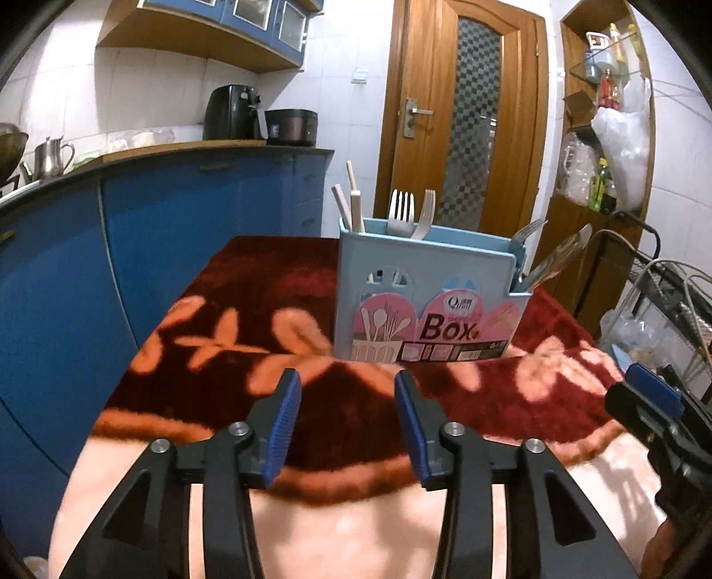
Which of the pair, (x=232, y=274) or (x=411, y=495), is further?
(x=232, y=274)

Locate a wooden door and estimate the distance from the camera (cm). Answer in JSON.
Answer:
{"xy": [463, 116], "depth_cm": 94.5}

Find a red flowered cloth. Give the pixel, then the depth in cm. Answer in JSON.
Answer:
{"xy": [232, 321], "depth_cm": 27.6}

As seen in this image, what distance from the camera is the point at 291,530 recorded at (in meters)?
0.110

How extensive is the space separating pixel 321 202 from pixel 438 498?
1528 mm

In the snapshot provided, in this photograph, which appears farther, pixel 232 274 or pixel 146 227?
pixel 146 227

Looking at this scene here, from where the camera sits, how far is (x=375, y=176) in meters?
1.366

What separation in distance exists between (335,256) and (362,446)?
0.333m

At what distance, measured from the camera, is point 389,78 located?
1.040 meters

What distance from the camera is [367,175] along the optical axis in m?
1.373

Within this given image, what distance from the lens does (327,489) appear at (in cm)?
13.6

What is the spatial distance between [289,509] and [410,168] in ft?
3.928

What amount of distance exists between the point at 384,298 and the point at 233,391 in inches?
5.39

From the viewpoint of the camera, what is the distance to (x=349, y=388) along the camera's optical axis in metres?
0.208

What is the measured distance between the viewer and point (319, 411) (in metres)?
0.186

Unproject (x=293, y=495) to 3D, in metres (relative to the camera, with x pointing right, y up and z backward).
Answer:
(-0.033, -0.111, -0.130)

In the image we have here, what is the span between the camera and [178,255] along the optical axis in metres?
0.597

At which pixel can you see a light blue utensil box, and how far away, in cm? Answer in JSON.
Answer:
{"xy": [427, 294], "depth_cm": 20.9}

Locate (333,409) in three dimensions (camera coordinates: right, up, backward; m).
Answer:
(-0.012, -0.075, -0.188)

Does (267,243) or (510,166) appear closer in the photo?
(267,243)
